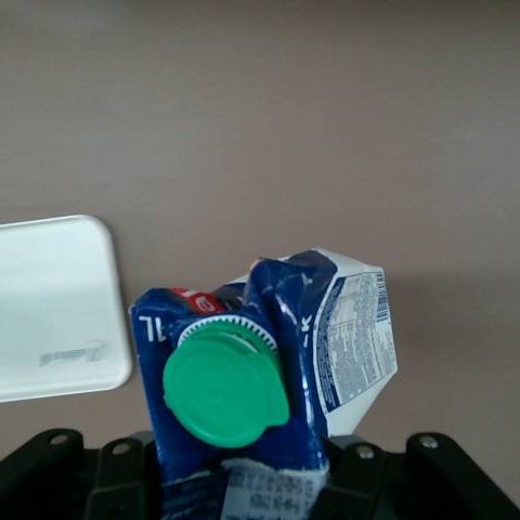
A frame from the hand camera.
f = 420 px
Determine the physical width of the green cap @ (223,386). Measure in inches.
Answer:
1.1 inches
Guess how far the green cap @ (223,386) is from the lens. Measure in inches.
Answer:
3.7 inches
